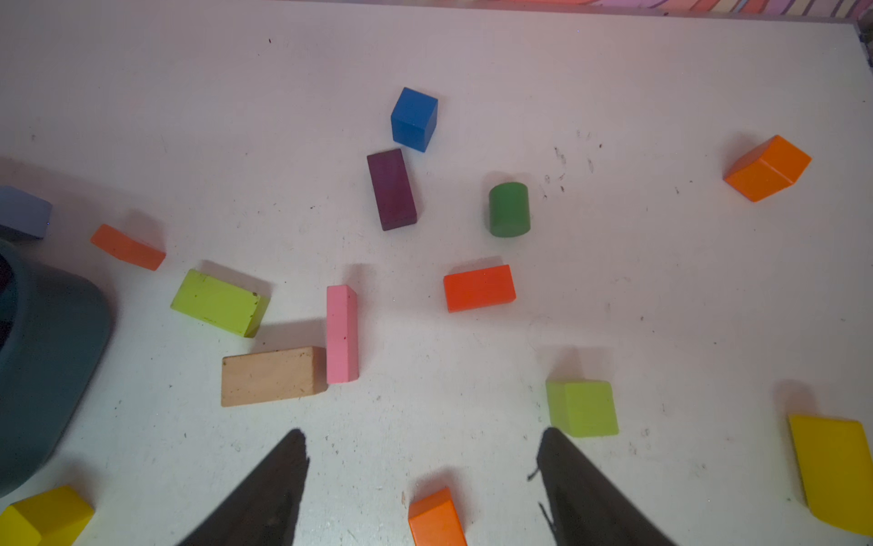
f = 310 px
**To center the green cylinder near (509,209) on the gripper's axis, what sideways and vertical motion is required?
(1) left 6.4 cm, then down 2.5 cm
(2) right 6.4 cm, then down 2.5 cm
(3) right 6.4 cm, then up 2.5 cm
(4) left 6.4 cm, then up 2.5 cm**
3

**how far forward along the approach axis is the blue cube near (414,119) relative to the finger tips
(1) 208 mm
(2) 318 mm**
1

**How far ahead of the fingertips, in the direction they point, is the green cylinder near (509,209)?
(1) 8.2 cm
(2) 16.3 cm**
2

